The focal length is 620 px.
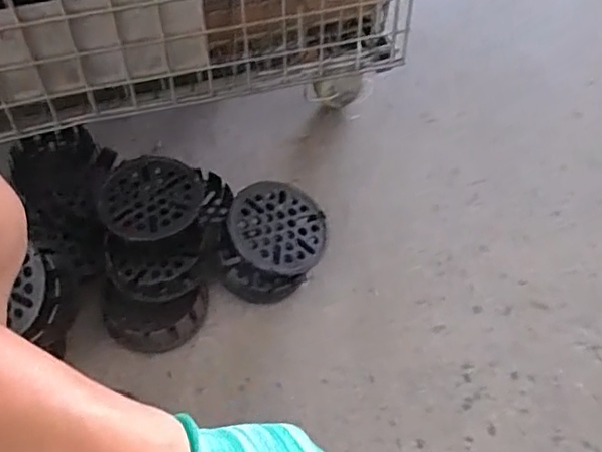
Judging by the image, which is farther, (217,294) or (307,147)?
(307,147)

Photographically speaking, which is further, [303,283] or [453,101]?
[453,101]

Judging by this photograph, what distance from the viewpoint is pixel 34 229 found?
76.8cm

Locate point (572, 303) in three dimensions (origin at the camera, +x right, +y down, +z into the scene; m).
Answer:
(0.348, 0.099, 0.815)

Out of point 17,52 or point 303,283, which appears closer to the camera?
point 17,52

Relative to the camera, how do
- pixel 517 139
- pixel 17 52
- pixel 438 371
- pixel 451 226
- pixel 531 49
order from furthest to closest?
pixel 531 49 → pixel 517 139 → pixel 451 226 → pixel 438 371 → pixel 17 52

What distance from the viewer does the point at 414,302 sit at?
819 millimetres

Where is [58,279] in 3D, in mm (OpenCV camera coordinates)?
(-281, 63, 714)

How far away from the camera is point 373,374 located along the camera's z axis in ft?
2.503

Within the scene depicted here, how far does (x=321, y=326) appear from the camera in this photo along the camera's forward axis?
0.801 m

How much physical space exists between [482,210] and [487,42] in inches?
14.21

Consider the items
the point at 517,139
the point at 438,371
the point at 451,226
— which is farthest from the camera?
the point at 517,139

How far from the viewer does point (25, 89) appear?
0.707 metres

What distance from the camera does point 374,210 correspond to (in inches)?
36.01

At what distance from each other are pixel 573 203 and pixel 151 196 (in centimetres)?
59.0

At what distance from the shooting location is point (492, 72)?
1053 mm

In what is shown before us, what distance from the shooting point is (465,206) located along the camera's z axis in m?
0.911

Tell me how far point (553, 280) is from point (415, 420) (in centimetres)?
26.8

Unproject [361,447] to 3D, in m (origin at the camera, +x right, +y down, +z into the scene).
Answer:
(0.069, 0.253, 0.714)

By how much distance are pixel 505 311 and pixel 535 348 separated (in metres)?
0.058

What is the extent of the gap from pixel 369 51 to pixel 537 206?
32.6 centimetres

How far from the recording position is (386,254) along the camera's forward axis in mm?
867

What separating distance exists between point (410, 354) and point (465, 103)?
0.450 m
